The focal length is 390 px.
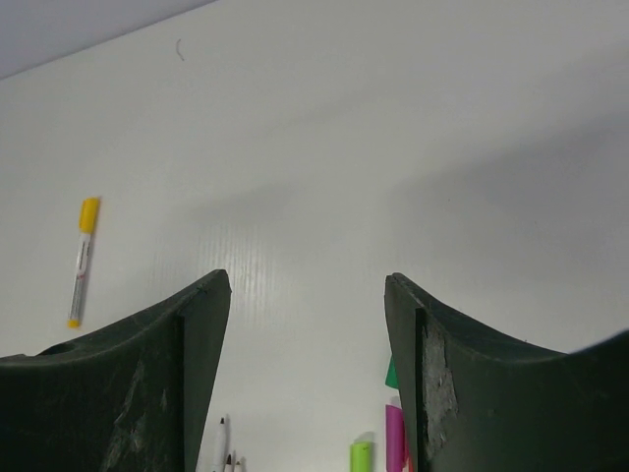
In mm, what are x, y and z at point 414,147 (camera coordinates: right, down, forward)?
(76, -70, 317)

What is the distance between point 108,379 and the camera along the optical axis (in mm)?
67

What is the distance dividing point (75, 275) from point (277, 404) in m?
0.27

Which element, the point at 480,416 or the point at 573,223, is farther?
the point at 573,223

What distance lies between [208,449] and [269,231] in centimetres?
18.4

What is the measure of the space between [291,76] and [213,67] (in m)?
0.10

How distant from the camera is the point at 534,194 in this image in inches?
10.87

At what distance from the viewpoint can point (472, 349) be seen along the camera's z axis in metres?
0.07

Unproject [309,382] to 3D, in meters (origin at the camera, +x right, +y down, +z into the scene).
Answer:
(-0.010, 0.114, 0.296)

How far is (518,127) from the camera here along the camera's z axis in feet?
0.96

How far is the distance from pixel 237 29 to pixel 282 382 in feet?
1.22

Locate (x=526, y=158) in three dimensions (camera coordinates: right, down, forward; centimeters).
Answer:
(15.1, -5.5, 28.4)

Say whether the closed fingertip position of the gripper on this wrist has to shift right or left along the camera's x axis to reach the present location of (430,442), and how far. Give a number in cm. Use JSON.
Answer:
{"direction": "right", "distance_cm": 2.8}

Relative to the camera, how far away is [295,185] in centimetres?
34.7

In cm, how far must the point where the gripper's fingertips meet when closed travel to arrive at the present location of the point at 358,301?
15.7

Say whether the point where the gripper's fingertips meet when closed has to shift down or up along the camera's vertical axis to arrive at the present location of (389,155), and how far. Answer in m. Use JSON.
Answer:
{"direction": "up", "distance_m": 0.081}

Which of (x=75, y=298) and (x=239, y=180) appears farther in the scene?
(x=75, y=298)

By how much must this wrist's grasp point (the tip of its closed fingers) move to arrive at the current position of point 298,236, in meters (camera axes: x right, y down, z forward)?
(-0.017, -0.014, 0.183)

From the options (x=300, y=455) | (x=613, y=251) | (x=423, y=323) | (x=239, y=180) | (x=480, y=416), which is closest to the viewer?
(x=480, y=416)

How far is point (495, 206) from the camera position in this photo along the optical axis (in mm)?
283

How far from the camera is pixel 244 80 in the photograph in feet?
1.32

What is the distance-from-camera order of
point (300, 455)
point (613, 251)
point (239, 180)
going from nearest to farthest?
point (613, 251)
point (300, 455)
point (239, 180)

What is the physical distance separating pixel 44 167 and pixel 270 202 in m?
0.33

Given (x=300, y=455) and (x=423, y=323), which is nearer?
(x=423, y=323)

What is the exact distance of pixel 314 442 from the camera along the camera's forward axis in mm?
282

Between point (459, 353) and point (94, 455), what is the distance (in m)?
0.07

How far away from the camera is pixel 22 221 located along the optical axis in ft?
1.53
